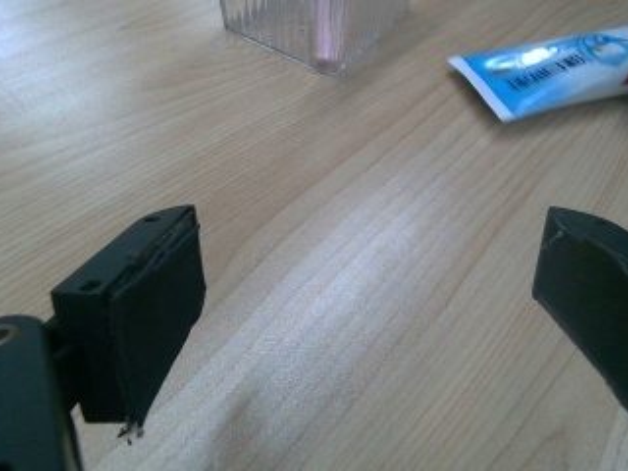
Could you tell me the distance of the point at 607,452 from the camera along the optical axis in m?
0.131

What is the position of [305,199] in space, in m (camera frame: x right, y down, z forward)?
(-0.003, -0.016, 0.187)

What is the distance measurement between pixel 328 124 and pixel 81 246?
0.400 ft

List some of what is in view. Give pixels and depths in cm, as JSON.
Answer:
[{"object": "tube", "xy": [560, 71], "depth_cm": 22.2}]

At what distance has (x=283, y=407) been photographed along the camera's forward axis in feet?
0.454

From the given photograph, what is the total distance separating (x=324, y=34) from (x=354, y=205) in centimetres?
9.5

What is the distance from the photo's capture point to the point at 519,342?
0.499 feet

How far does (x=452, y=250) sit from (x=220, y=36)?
0.603ft

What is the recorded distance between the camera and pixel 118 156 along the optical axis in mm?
196

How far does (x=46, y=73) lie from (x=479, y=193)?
225 millimetres

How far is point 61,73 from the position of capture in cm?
22.7

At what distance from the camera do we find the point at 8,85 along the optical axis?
0.721ft

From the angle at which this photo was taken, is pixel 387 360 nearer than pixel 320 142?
Yes

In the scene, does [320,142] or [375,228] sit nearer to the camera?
[375,228]

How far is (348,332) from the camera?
153 millimetres

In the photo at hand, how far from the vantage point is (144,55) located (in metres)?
0.239

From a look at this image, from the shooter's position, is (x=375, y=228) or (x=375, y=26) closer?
(x=375, y=228)

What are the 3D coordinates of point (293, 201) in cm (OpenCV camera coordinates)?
(-0.8, -1.5, 18.6)
